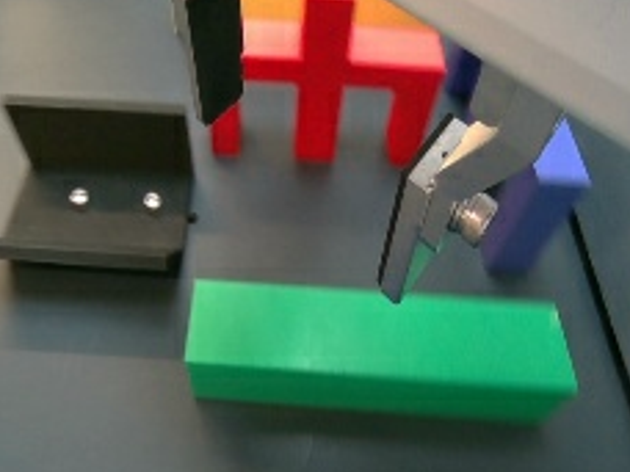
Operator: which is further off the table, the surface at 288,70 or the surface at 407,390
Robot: surface at 288,70
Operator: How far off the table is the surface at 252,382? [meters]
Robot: 0.022
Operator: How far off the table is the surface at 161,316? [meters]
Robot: 0.000
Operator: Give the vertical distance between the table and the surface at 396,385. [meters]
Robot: 0.029
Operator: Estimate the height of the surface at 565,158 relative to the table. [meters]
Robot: 0.067
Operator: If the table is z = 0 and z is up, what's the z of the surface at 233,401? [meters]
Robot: 0.000
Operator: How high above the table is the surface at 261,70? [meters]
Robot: 0.059
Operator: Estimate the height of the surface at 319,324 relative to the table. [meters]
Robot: 0.036
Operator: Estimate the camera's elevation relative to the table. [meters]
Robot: 0.237
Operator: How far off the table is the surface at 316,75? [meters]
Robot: 0.057
